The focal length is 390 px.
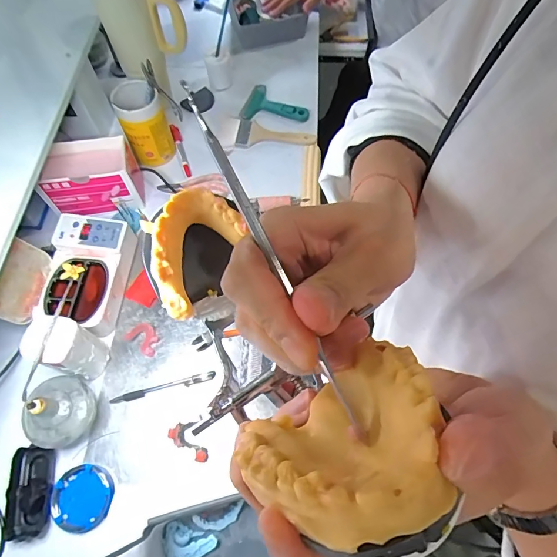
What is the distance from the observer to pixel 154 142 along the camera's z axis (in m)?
0.717

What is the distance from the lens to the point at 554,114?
18.9 centimetres

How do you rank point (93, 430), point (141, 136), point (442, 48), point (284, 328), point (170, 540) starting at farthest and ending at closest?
1. point (141, 136)
2. point (93, 430)
3. point (170, 540)
4. point (442, 48)
5. point (284, 328)

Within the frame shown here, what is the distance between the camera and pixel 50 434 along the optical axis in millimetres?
510

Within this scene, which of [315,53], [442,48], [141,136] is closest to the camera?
[442,48]

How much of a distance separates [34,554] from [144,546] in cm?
22.3

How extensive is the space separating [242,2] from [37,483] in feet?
3.338

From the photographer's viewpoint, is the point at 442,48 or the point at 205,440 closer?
the point at 442,48

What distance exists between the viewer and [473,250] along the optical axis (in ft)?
0.769

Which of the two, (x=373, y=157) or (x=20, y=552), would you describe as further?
(x=20, y=552)

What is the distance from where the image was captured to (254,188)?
847 mm

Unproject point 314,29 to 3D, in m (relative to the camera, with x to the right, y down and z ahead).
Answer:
(0.089, -0.613, 0.953)

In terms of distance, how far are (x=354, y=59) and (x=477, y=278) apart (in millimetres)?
1102

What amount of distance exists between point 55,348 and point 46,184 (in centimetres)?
28.8

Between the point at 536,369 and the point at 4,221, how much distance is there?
0.640m

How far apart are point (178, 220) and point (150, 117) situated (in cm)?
54.7

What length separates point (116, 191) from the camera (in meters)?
0.671

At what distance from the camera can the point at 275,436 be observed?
0.447ft

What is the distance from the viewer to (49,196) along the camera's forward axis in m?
0.652

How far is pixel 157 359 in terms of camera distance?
0.603 meters

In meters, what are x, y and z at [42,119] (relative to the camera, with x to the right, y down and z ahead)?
(-0.364, -0.245, 0.595)

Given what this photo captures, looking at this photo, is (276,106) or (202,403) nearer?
(202,403)

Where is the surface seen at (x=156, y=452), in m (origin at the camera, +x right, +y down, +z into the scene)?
(-0.172, 0.245, 0.546)
